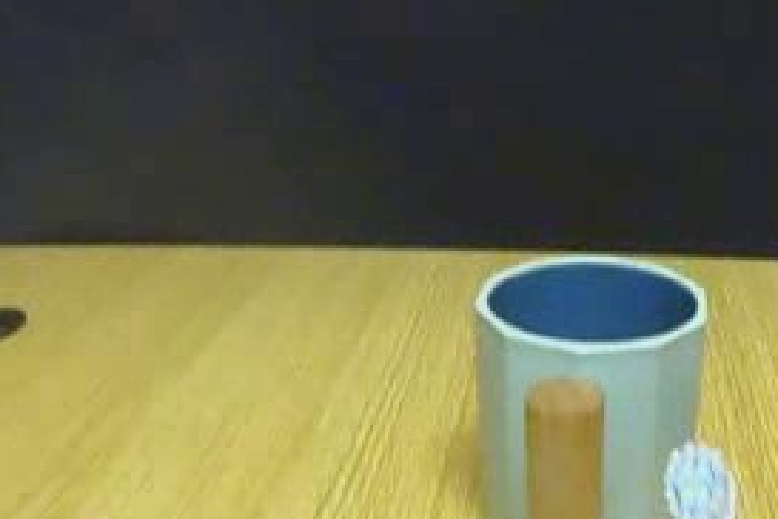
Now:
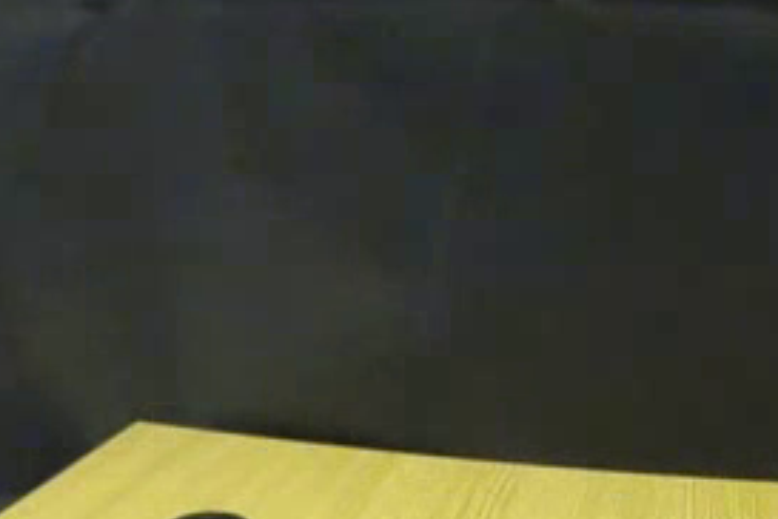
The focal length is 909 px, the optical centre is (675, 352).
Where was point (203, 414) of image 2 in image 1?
[9, 234]
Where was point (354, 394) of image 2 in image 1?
[130, 203]
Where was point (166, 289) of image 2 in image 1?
out of view
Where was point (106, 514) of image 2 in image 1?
out of view
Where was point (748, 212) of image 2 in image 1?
out of view
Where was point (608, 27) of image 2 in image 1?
out of view
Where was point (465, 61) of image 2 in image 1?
out of view
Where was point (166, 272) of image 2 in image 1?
out of view
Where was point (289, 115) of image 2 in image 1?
out of view
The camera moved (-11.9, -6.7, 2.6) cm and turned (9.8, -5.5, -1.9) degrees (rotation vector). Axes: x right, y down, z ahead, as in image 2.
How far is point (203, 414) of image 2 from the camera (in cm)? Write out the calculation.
In image 1: (9, 234)
Lens distortion: too large to triangulate
Depth by eye ≈ 61.4 cm
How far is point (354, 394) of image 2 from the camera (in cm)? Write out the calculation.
In image 1: (130, 203)
Lens distortion: too large to triangulate
Depth by eye ≈ 59.6 cm
